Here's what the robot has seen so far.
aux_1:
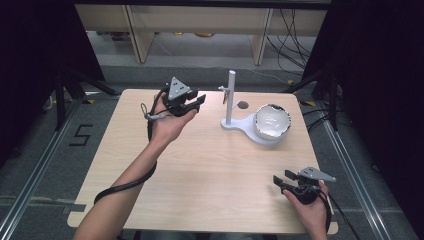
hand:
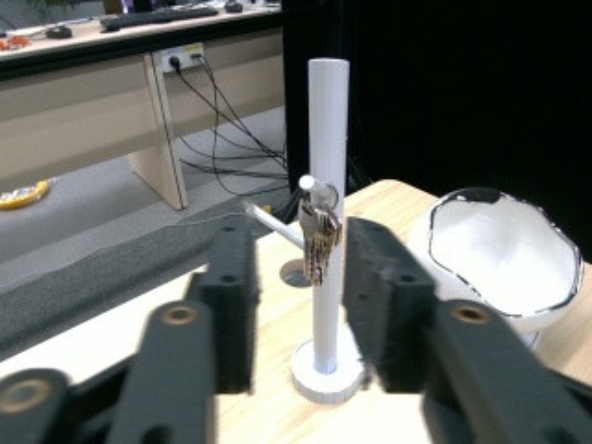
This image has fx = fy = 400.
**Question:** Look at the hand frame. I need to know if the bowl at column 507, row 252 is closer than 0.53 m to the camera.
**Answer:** Yes.

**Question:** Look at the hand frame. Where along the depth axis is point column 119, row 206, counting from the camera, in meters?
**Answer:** 1.879 m.

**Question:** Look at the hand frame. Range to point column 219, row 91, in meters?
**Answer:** 1.655 m.

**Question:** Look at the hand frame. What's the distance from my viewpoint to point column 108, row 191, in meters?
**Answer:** 2.003 m.

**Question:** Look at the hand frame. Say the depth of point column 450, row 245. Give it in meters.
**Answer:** 0.403 m.

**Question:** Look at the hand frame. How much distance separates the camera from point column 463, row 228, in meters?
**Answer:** 0.399 m.

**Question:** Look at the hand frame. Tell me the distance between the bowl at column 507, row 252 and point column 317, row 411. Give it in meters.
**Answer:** 0.232 m.

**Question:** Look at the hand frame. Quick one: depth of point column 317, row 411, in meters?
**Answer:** 0.326 m.

